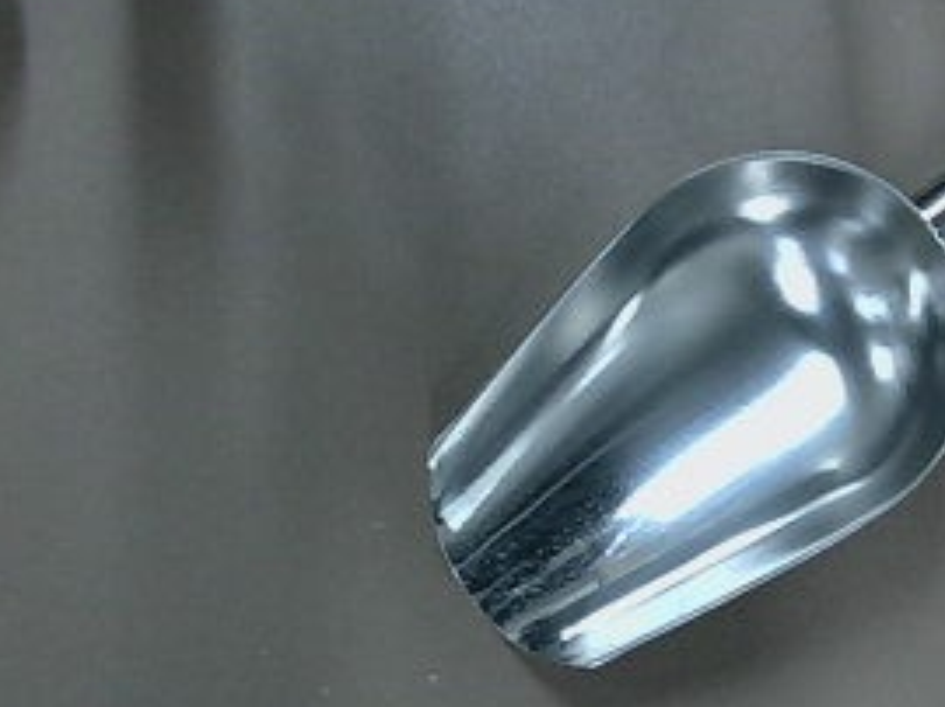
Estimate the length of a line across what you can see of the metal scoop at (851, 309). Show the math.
Actual span ≈ 8.9 cm
Endpoints: (753, 155), (943, 454)
Apparent span = √((943 − 753)² + (454 − 155)²) = 354 px
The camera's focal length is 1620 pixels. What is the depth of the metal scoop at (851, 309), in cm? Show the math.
Depth = focal length × actual span ÷ apparent span = 1620 × 8.9 ÷ 354 = 40.7 cm
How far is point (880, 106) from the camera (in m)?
0.459
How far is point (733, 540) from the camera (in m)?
0.411
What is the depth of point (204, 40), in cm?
45.2
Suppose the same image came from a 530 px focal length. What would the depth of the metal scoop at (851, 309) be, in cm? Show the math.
Depth = focal length × actual span ÷ apparent span = 530 × 8.9 ÷ 354 = 13.3 cm
